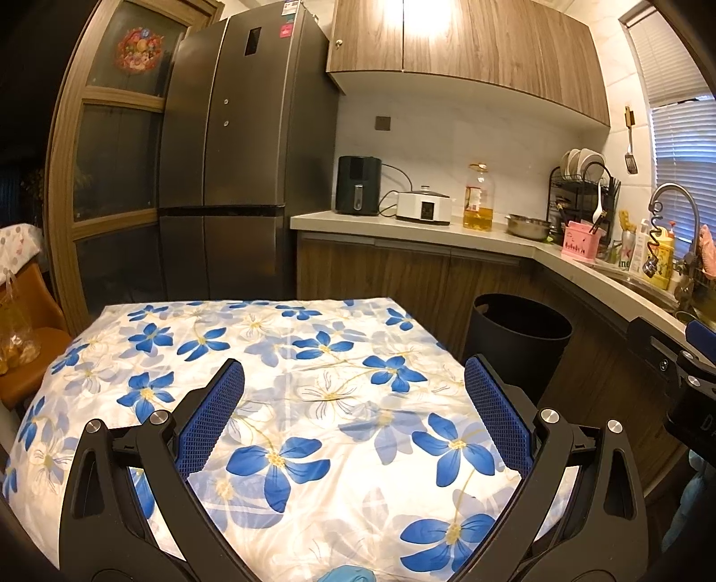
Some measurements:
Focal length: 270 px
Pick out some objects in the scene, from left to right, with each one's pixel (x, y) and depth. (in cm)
- gray refrigerator: [248, 134]; 85.2 cm
- black air fryer: [359, 178]; 125.7 cm
- white rice cooker: [424, 205]; 115.4 cm
- cooking oil bottle: [479, 205]; 118.6 cm
- black trash can: [524, 340]; 37.2 cm
- stainless steel bowl: [536, 229]; 113.2 cm
- white plate: [573, 167]; 94.6 cm
- pink plastic basket: [579, 244]; 76.4 cm

